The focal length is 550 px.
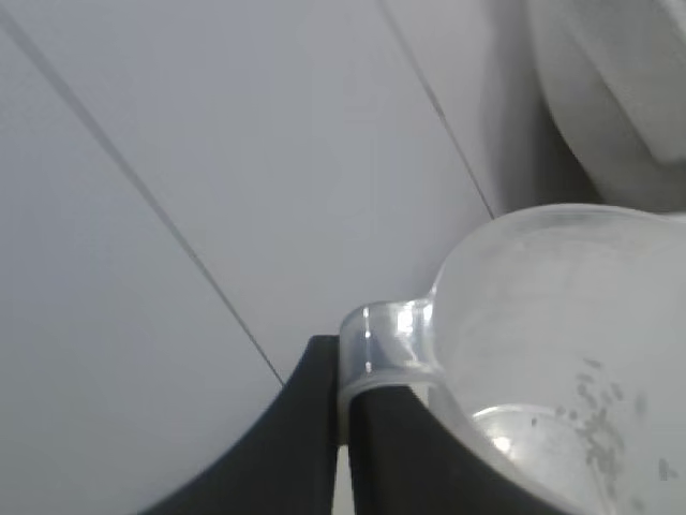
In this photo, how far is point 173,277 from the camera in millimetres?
500

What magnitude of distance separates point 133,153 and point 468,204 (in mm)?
507

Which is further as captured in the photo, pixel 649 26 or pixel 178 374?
pixel 649 26

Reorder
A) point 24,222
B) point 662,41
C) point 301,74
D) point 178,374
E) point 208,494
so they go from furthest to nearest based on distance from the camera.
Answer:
1. point 662,41
2. point 301,74
3. point 178,374
4. point 24,222
5. point 208,494

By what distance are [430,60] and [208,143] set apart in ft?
1.284

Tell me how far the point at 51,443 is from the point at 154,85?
311 millimetres

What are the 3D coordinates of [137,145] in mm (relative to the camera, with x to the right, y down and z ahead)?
(-186, -86, 487)

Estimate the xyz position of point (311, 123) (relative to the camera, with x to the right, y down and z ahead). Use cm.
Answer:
(-4.3, -13.3, 61.7)

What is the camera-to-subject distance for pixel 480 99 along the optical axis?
89.6 cm

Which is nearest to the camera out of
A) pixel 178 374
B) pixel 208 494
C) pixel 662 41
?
pixel 208 494

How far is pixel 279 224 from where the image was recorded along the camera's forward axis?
1.904ft

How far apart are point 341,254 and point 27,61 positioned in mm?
351

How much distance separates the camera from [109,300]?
18.19 inches

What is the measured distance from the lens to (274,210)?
57.8 centimetres

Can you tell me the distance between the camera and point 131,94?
48.7 centimetres

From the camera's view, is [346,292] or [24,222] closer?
[24,222]

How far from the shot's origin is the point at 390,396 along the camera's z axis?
0.299ft

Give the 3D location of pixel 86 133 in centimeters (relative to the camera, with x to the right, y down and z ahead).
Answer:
(-21.7, -9.1, 46.0)

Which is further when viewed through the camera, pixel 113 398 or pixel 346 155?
pixel 346 155

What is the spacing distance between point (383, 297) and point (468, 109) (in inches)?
14.23

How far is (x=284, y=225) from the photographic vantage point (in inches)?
23.05

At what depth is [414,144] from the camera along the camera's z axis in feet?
2.431

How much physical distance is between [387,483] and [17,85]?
1.538 ft
